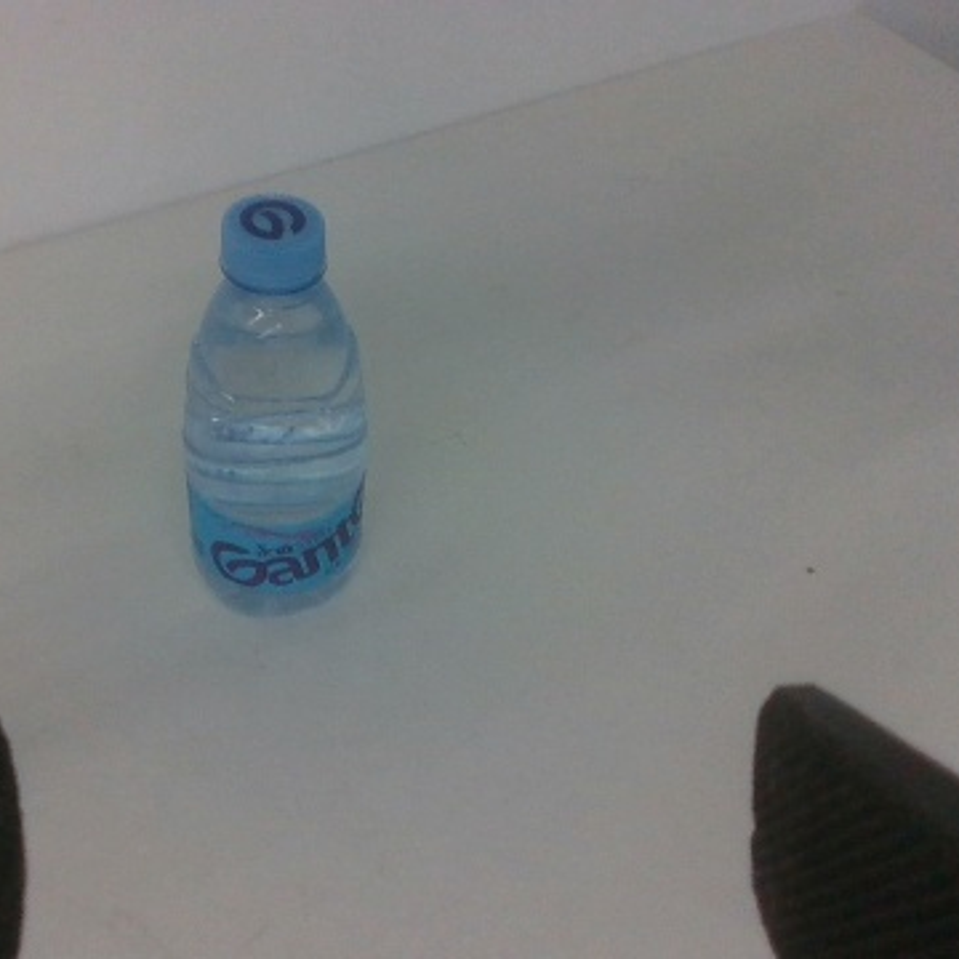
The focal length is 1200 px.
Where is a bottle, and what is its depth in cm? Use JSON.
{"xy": [273, 414], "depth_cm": 38.9}
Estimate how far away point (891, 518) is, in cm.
53.0
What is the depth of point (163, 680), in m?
0.454
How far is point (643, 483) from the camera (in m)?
0.544
